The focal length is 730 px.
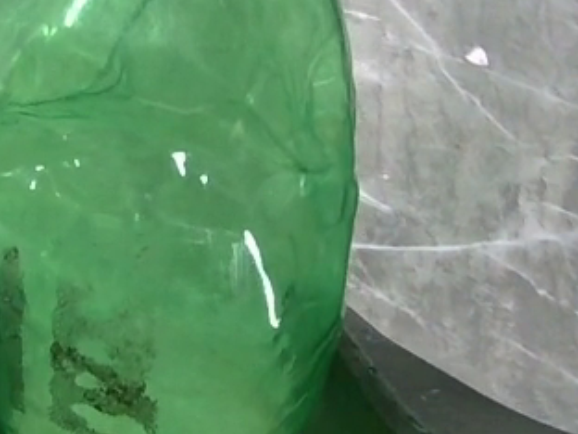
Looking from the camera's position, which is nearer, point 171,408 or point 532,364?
point 171,408

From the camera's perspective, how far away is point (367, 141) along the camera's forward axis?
340 millimetres

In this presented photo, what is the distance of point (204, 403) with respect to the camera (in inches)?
3.46

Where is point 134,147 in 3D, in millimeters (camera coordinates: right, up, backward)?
(-16, 7, -76)

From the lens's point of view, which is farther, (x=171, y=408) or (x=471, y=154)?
(x=471, y=154)

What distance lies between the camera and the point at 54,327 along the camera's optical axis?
0.266 feet

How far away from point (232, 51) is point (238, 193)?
15 millimetres

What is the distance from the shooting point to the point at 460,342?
1.032ft

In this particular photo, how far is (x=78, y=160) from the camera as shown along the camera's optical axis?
7.5 cm

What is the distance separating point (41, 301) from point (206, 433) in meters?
0.027

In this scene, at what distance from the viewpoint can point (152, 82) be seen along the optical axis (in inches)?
2.91

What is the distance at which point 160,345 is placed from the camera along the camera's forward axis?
0.083 metres

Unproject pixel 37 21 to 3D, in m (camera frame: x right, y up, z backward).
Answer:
(-0.026, 0.021, -0.073)

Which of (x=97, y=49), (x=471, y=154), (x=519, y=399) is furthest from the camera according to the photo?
(x=471, y=154)

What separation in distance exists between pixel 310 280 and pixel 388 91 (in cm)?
26.4

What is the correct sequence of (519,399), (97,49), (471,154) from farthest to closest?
1. (471,154)
2. (519,399)
3. (97,49)

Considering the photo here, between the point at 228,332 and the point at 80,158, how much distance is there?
1.05 inches

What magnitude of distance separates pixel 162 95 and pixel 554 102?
290mm

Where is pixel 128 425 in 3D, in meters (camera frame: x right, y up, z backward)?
(-0.020, -0.025, -0.087)

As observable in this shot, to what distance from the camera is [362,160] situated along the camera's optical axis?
338 millimetres

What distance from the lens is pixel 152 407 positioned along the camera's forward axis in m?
0.086

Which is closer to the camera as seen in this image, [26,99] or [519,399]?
[26,99]

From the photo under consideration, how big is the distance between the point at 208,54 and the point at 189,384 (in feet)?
0.127
